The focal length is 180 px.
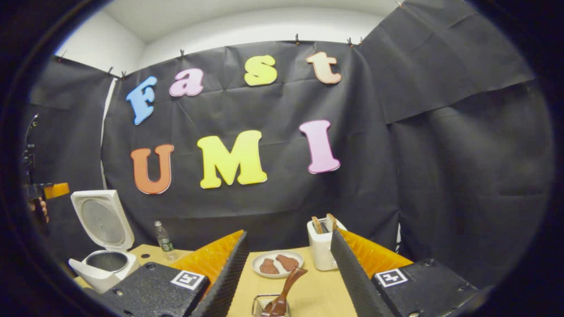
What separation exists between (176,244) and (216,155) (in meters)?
0.63

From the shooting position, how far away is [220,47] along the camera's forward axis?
0.98 m

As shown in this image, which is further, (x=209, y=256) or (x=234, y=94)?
(x=234, y=94)

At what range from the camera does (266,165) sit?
0.90 metres

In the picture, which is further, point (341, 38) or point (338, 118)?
point (341, 38)

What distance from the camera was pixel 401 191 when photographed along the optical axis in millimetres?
841

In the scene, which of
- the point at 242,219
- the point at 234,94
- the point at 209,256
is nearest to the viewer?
the point at 209,256

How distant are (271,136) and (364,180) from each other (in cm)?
56.5

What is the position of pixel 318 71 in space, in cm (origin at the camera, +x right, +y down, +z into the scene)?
(22.7, -63.7, 101.1)

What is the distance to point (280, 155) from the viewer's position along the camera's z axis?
90.4 cm

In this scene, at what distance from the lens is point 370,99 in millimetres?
961

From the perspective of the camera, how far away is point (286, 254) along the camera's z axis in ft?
2.09

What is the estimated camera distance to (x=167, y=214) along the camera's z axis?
2.559 feet

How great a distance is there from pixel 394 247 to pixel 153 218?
1.45m

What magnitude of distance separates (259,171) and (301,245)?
0.49m

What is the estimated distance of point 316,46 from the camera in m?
1.06

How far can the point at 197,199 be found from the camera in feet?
2.76

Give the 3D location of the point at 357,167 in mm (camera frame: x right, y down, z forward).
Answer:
(406, 53, 901)

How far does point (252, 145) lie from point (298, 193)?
361 mm

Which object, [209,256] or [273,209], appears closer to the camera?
[209,256]

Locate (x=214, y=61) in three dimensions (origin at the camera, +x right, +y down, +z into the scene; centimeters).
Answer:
(-44.7, -72.2, 95.6)

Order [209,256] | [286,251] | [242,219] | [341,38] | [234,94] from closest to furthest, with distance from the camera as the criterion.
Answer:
1. [209,256]
2. [286,251]
3. [242,219]
4. [234,94]
5. [341,38]

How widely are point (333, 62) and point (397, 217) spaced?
1214mm
